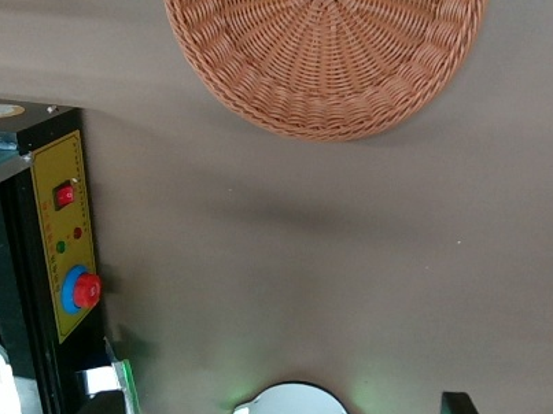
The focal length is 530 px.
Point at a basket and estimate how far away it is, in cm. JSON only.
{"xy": [324, 8], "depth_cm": 52.2}
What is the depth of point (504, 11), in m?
0.517
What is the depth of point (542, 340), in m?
0.672
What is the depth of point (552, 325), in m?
0.661
